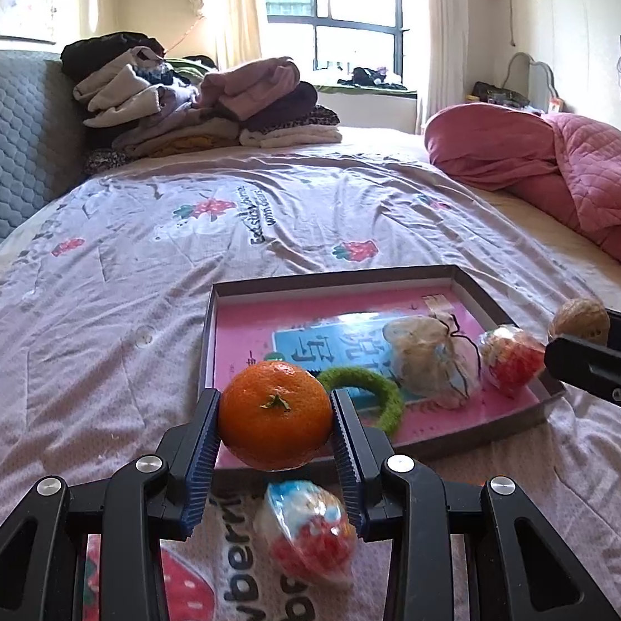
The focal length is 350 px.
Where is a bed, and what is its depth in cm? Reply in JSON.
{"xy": [60, 318], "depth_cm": 37.4}
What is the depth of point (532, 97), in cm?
216.9
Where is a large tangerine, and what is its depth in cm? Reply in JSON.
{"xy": [275, 415], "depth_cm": 10.0}
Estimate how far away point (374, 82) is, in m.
2.525
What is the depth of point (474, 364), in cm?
26.7
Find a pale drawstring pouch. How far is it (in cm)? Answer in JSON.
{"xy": [428, 353], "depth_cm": 26.9}
